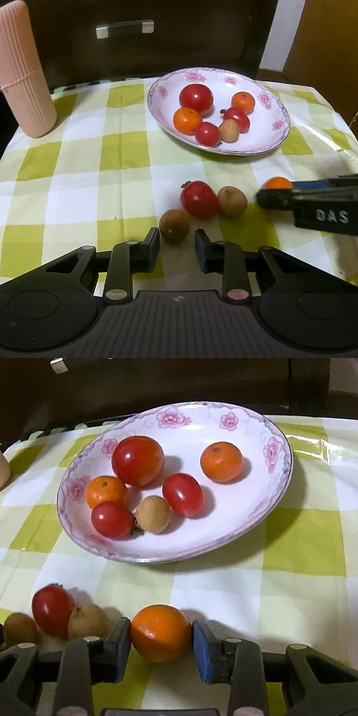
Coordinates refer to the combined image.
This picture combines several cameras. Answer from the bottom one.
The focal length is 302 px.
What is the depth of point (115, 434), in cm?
27.3
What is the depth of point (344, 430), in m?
0.23
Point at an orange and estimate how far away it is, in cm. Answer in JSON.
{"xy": [160, 633], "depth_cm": 13.1}
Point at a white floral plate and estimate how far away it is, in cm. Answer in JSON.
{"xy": [277, 445], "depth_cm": 20.2}
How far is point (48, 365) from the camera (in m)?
0.31
